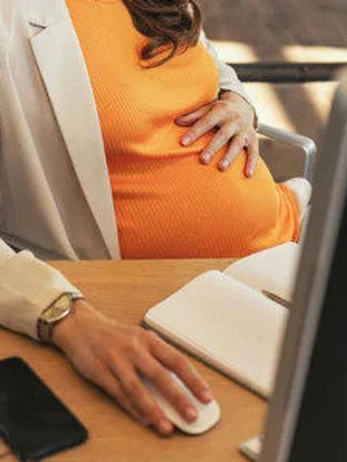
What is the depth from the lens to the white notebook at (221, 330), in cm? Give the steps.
Opposite edges: (143, 318), (287, 318)
Physical span across the view ≈ 14.4 cm
Span in the image = 287 - 143 = 144 px
Focal length ≈ 1160 px
Distance from the camera = focal length × physical span / span in the image = 1160 × 14.4 / 144 = 116.0 cm
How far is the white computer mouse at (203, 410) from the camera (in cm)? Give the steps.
Opposite edges: (143, 380), (215, 426)
Physical span across the view ≈ 7.6 cm
Span in the image = √((215 - 143)² + (426 - 380)²) = 85 px
Distance from the camera = focal length × physical span / span in the image = 1160 × 7.6 / 85 = 103.7 cm
